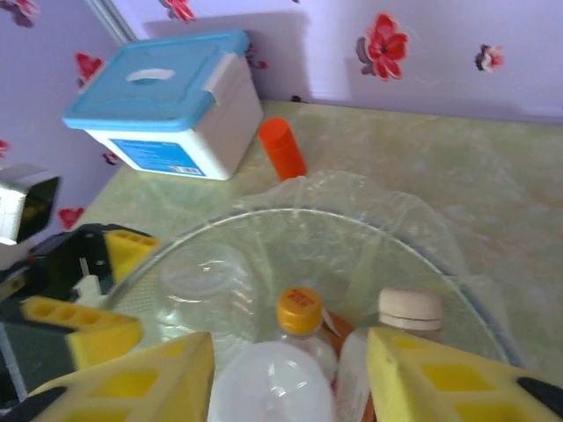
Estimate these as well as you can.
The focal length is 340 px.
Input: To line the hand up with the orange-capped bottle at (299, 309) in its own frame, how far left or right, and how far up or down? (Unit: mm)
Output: It's 8 millimetres right and 82 millimetres down in the gripper's frame.
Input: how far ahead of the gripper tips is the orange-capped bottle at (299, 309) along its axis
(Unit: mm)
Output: The orange-capped bottle at (299, 309): 109 millimetres.
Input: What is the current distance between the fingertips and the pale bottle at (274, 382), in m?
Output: That's about 0.069 metres.
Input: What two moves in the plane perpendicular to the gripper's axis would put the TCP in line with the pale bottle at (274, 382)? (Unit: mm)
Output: To line the gripper up with the pale bottle at (274, 382) in its own frame, it should move 6 millimetres left and 59 millimetres down.
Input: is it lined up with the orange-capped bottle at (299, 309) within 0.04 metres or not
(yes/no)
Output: No.
